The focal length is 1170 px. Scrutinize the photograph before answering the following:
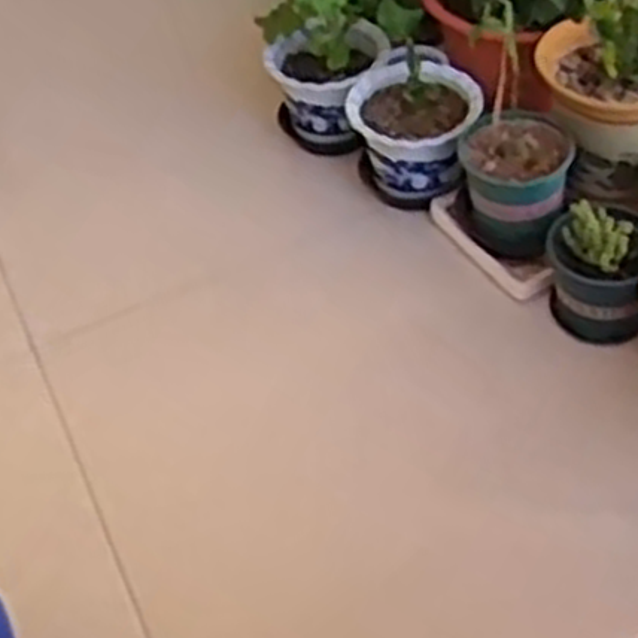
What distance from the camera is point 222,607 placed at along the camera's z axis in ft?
4.172

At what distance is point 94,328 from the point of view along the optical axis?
1631mm

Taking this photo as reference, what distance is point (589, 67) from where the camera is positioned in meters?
1.517

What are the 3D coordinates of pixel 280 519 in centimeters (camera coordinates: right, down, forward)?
(-4.0, 21.8, 136.2)

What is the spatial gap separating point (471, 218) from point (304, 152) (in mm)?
327

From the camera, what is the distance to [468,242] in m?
1.594

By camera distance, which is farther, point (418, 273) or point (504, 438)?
point (418, 273)

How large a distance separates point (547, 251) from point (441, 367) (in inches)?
7.75

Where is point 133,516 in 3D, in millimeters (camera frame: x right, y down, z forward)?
(-202, 213, 1368)

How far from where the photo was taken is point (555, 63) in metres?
1.541

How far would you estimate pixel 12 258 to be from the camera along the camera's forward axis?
167.2 centimetres

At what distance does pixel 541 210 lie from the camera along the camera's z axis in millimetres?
1491

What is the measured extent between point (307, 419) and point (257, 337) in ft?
0.565

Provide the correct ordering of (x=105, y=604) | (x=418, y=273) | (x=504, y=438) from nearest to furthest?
(x=105, y=604), (x=504, y=438), (x=418, y=273)

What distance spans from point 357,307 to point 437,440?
0.249m

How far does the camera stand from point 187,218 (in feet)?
5.711

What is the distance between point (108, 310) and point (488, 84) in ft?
2.013

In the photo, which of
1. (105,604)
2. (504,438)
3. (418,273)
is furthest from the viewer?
(418,273)

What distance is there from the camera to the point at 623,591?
128.6cm

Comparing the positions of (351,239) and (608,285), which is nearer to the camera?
(608,285)

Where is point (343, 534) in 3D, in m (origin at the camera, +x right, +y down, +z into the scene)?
(0.029, 0.232, 1.341)

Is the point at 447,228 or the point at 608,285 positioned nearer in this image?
the point at 608,285

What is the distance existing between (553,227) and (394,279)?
25.2 cm
